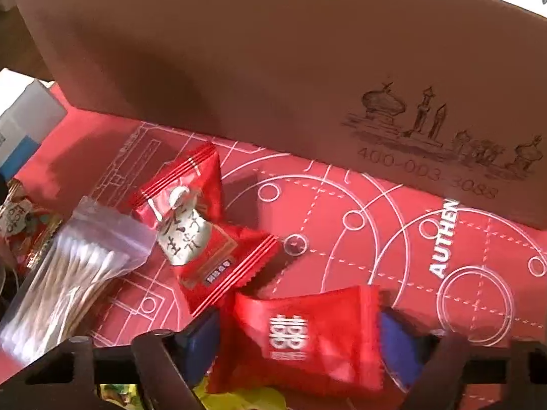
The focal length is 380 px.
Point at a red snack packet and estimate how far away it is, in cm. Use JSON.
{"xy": [310, 343], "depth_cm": 14.5}
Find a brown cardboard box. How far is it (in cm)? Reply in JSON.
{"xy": [425, 84], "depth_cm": 13.8}
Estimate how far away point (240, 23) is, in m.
0.141
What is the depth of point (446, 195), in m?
0.194
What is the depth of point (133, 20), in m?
0.153
